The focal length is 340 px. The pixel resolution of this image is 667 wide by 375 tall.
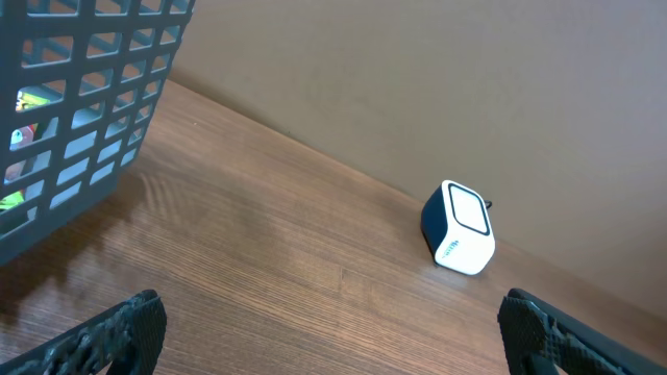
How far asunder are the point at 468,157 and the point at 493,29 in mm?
216

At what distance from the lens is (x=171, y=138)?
44.2 centimetres

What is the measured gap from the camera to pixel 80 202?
0.264 metres

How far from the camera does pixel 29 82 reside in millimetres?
145

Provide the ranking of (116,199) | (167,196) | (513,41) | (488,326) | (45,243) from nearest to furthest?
1. (45,243)
2. (116,199)
3. (167,196)
4. (488,326)
5. (513,41)

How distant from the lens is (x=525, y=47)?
527 mm

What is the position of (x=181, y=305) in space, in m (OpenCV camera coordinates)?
(-0.120, 0.093, 0.265)

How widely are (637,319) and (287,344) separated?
0.820 meters

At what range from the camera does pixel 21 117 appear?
153 mm

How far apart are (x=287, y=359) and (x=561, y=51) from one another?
23.14 inches

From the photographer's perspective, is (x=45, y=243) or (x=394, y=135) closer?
(x=45, y=243)

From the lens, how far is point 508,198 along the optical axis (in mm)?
658

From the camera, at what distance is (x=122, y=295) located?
24.9 centimetres

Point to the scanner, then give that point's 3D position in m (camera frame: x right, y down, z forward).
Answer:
[458, 242], at (0.177, 0.077, 0.483)

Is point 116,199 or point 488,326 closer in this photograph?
point 116,199

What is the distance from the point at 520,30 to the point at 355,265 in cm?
43.8

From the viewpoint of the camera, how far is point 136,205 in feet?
1.063

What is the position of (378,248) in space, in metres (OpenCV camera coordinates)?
(0.061, 0.082, 0.464)
